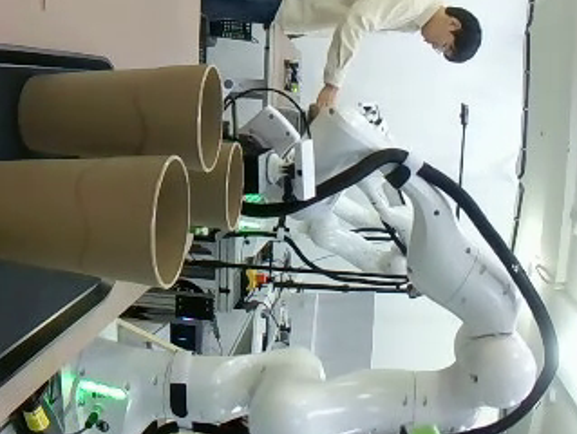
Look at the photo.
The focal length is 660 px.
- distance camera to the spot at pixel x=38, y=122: 1.6 feet
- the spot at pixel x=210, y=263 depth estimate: 7.9 feet
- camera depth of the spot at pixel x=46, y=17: 1.8 feet
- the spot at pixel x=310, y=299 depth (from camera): 8.8 feet
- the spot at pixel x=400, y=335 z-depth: 12.0 feet
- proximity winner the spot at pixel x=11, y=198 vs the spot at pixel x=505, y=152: the spot at pixel x=11, y=198
